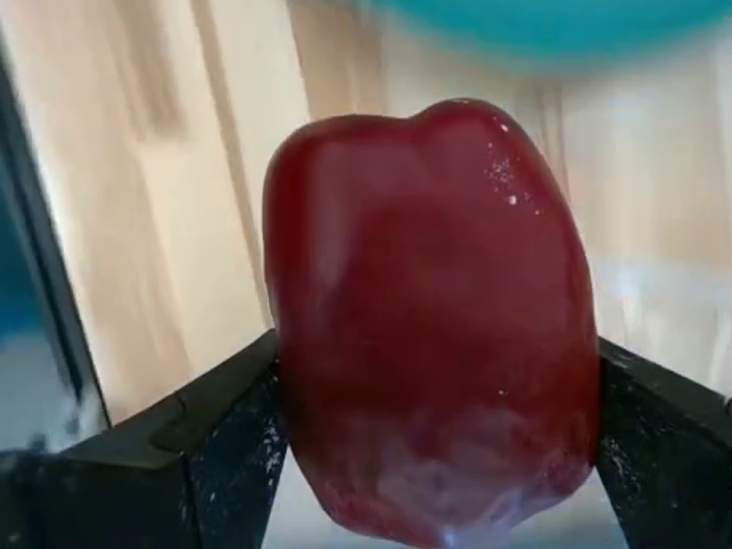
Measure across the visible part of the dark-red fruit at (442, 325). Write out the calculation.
True size ≈ 5.3 cm
Opposite edges: (279, 348), (592, 304)
Apparent size = √((592 - 279)² + (348 - 304)²) = 316 px
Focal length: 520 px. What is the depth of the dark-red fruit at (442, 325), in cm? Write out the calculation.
Depth = focal length · true size / apparent size = 520 · 5.3 / 316 = 8.7 cm
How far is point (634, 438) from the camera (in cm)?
8.1
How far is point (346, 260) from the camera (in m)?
0.082
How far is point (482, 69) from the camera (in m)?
0.216
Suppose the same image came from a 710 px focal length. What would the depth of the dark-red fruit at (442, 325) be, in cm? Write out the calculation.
Depth = focal length · true size / apparent size = 710 · 5.3 / 316 = 11.9 cm
